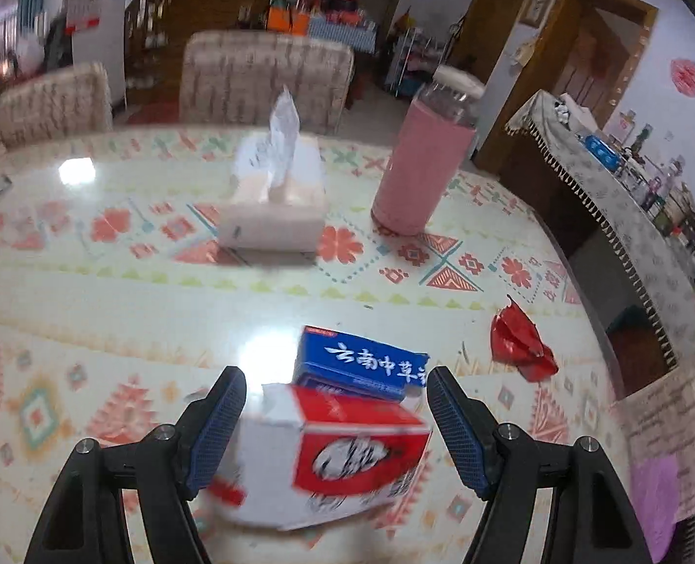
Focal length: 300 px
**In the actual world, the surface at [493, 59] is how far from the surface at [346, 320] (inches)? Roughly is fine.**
My estimate is 132 inches.

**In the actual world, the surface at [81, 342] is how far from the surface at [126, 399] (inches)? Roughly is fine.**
My estimate is 3 inches.

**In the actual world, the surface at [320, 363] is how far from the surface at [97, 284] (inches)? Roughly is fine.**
My estimate is 9 inches.

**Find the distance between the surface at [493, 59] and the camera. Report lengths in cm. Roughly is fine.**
The surface at [493, 59] sits about 216 centimetres away.

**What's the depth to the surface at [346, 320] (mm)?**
I'd estimate 252 millimetres.

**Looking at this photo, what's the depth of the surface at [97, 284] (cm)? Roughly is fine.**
Somewhere near 20 centimetres.

